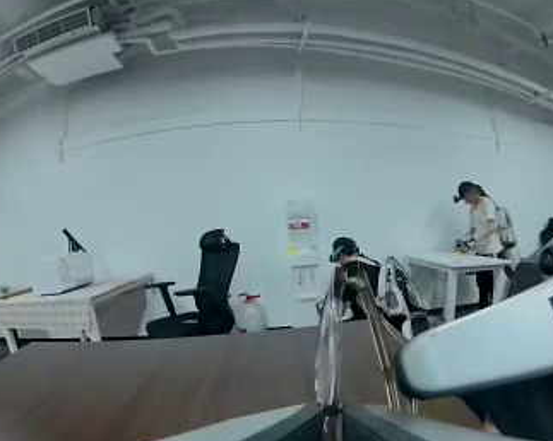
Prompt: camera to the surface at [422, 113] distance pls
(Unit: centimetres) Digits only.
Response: 260

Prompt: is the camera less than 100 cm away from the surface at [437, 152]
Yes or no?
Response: No

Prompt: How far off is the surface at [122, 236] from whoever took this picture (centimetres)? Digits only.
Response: 249

